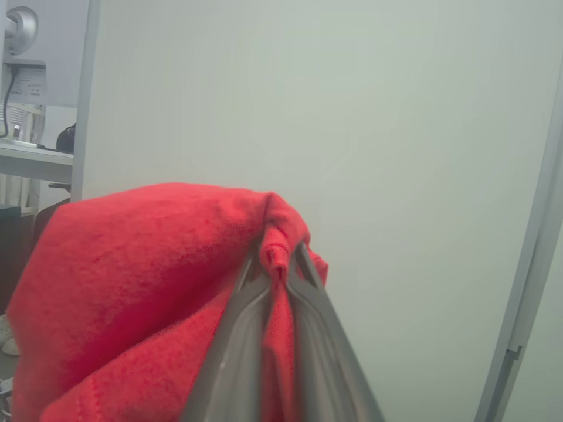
Input: How far does the surface at (542, 104) lie from the point of view of this shot? No need to be exact. Answer in a sentence.
Output: From the viewpoint of this photo, the surface at (542, 104) is 526 mm away.
Input: Looking at this photo, what's the depth of the surface at (92, 69)? No need to be exact. Answer in a sentence.
Output: The estimated depth of the surface at (92, 69) from the camera is 552 mm.
Input: From the camera, how far is the surface at (277, 82)? No need to be exact. Answer in a sentence.
Output: In this image, the depth of the surface at (277, 82) is roughly 542 mm.
Input: From this vantage point, how far off is the surface at (555, 71)? No need to be exact. Answer in a sentence.
Output: The surface at (555, 71) is at a depth of 516 mm.
Input: Roughly how far is the surface at (555, 71) from the surface at (521, 112) in the actual scene? No need to be exact. Answer in a sentence.
Output: distance from the surface at (555, 71) to the surface at (521, 112) is roughly 102 mm
Input: I'd like the distance from the camera to the surface at (521, 112). No need to be exact. Answer in a sentence.
Output: The surface at (521, 112) has a depth from the camera of 531 mm.
